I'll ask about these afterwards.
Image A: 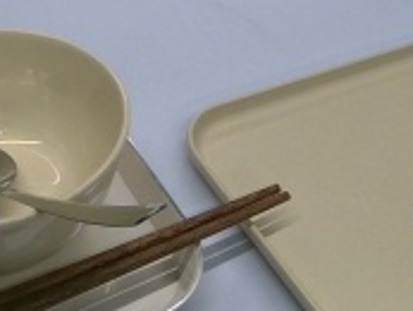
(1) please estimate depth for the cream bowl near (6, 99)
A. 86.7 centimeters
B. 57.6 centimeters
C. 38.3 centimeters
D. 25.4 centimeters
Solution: D
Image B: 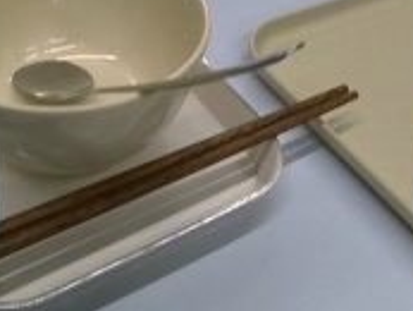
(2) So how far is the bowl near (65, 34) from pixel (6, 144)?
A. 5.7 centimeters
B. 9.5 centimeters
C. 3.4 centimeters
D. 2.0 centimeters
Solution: B
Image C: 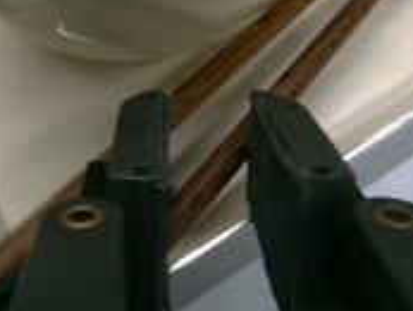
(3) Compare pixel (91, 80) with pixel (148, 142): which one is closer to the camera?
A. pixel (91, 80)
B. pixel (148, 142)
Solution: B
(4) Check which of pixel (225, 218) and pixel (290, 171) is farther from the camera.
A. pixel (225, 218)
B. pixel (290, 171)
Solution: A
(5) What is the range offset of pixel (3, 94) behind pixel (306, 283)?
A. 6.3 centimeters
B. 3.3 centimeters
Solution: A
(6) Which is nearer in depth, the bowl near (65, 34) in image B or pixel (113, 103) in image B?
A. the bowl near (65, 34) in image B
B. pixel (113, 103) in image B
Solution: B
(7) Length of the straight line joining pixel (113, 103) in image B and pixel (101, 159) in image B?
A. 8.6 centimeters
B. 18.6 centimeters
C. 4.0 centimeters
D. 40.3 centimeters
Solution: C
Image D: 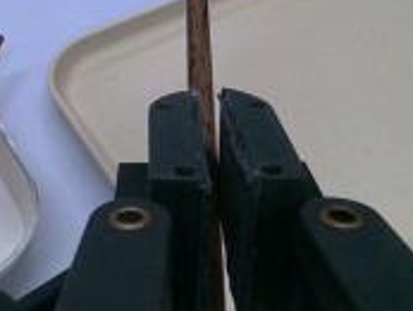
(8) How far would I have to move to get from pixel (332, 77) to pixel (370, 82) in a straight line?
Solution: 1.9 centimeters.
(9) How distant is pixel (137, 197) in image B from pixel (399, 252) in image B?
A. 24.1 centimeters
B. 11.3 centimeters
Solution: B
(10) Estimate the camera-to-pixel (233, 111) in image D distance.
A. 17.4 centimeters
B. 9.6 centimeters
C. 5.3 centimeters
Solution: B
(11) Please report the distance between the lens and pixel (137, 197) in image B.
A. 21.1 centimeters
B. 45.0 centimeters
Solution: A
